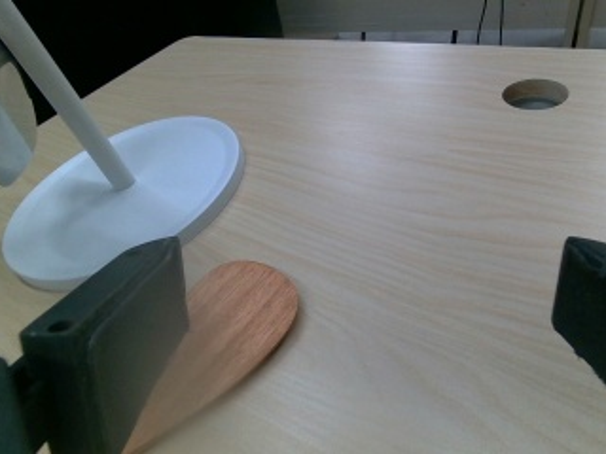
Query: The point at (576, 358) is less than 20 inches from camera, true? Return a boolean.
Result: True
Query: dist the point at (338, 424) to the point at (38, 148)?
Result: Roughly 19.1 inches.
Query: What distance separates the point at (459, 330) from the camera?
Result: Roughly 7.9 inches.
